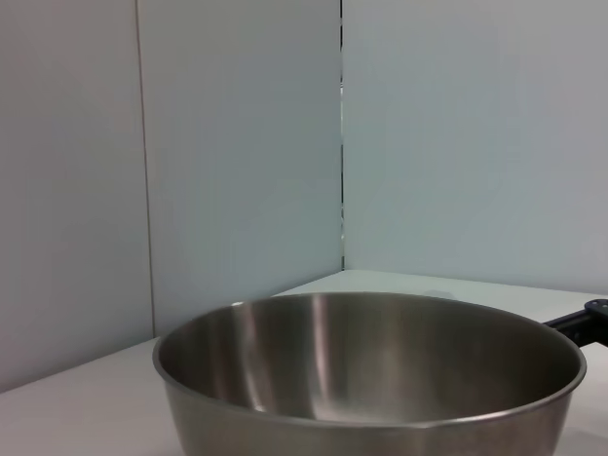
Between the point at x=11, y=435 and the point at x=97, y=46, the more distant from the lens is the point at x=97, y=46.
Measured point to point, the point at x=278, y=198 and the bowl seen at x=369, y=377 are 42.1 cm apart.
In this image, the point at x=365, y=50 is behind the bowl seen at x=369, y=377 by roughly 46.9 cm.
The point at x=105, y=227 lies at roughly 56.7 cm from the camera.
